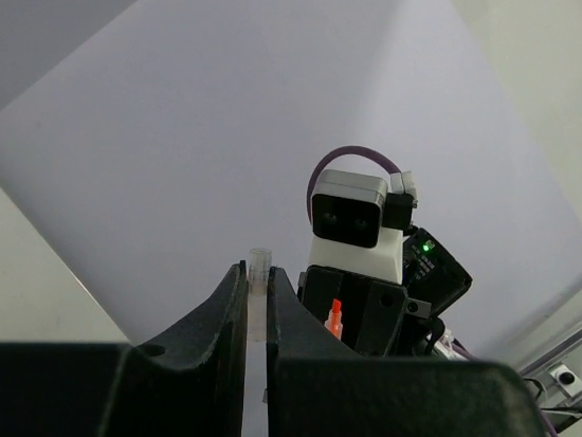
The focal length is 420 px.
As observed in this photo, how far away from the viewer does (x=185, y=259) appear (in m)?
0.801

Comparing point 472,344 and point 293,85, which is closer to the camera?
point 293,85

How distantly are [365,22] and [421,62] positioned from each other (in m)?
0.131

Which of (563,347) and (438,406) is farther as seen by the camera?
(563,347)

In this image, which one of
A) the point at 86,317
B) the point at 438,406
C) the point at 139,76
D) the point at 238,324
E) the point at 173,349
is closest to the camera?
the point at 438,406

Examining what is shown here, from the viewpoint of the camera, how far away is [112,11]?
0.720 m

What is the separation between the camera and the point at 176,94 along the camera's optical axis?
0.766 metres

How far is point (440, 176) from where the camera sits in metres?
0.829

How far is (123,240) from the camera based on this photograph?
2.580 feet

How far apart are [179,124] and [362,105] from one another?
349 mm

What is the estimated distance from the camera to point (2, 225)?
0.639 metres

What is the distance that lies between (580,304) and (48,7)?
113.1 centimetres

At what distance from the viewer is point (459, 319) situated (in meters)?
0.869

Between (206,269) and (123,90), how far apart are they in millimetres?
370

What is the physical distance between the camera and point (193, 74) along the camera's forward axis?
30.12 inches

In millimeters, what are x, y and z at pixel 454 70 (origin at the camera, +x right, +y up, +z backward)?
(314, 285, -809)

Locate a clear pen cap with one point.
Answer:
(258,259)

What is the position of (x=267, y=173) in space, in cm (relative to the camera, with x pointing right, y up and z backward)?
(-4.6, 8.7, -79.7)

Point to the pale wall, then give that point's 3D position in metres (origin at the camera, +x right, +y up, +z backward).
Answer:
(204,127), at (-0.163, 0.171, -0.777)
